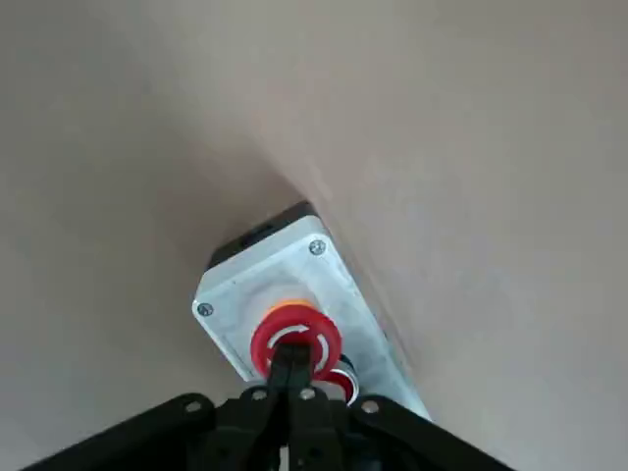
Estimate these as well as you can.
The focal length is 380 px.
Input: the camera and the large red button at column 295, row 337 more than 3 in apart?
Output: yes
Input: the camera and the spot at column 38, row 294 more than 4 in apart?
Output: yes
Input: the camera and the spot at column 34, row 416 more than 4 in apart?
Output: yes
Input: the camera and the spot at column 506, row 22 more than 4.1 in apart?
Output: yes
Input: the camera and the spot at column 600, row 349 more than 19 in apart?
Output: no
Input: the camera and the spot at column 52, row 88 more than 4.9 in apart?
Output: yes
